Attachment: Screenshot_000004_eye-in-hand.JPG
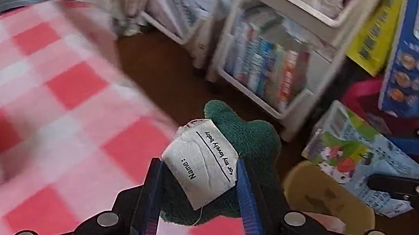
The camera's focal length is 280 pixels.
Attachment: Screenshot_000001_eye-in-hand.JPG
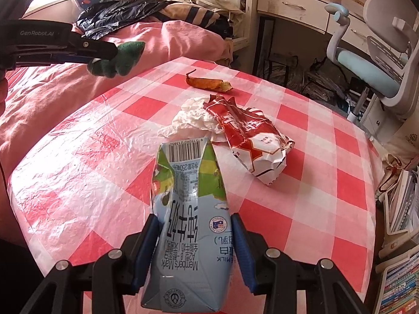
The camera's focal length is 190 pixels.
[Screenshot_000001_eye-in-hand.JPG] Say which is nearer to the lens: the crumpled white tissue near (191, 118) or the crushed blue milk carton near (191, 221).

The crushed blue milk carton.

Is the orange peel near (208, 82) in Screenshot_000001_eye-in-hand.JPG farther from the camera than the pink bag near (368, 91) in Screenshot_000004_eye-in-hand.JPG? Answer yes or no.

No.

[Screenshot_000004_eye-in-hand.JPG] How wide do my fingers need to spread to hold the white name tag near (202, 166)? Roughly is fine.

3 cm.

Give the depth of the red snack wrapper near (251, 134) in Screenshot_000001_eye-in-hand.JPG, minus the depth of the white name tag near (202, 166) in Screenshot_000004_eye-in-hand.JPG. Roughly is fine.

9 cm.

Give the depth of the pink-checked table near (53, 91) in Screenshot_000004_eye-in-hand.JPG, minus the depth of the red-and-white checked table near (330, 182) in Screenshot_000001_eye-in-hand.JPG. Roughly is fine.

8 cm.

